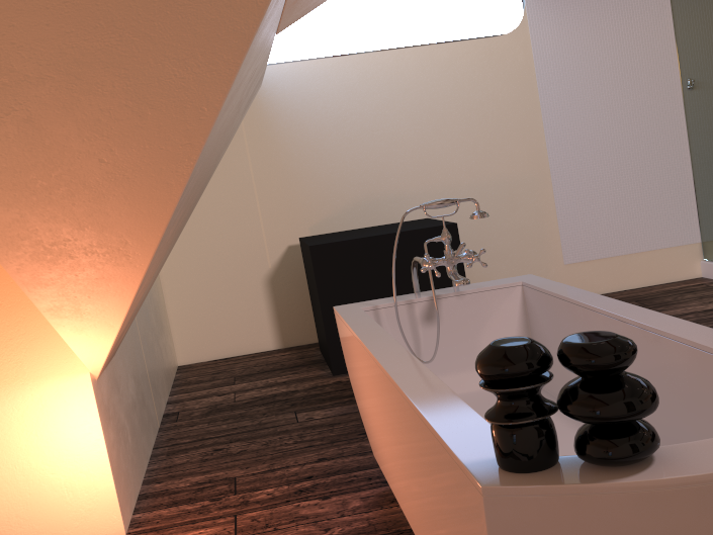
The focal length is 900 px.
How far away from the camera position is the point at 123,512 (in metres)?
3.26

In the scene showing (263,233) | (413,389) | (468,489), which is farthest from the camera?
(263,233)

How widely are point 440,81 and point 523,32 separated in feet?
2.26

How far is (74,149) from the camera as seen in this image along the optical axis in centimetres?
185

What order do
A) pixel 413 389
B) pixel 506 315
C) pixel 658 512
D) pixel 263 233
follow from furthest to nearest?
pixel 263 233 → pixel 506 315 → pixel 413 389 → pixel 658 512

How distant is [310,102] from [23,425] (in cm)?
353

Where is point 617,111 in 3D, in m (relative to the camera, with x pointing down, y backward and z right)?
(-1.12, -6.40, 1.87)

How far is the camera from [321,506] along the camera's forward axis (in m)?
3.21

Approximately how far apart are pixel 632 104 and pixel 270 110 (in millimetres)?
2591

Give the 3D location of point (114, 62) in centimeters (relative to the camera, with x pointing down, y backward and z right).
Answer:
(-37, -162, -44)

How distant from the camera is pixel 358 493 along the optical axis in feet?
10.8

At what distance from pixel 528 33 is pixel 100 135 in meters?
4.97

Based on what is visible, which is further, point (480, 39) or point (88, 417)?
point (480, 39)

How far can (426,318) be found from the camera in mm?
3339

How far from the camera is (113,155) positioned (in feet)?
6.22

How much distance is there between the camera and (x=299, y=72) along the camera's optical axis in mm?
6080

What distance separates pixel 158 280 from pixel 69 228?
152 inches

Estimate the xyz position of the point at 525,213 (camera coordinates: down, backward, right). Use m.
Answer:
(-0.38, -6.37, 1.21)

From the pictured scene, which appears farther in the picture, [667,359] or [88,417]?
[88,417]

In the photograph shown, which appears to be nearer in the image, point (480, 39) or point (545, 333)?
point (545, 333)

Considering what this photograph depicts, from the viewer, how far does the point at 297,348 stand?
243 inches

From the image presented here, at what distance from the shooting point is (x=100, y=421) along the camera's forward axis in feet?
10.3

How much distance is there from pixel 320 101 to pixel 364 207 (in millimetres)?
785
